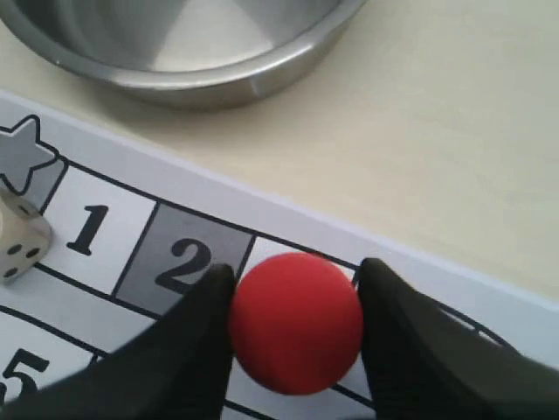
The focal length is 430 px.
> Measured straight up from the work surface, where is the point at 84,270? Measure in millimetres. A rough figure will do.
0 mm
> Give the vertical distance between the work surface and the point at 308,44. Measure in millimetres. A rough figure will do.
46 mm
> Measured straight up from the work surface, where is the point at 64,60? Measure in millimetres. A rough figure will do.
42 mm
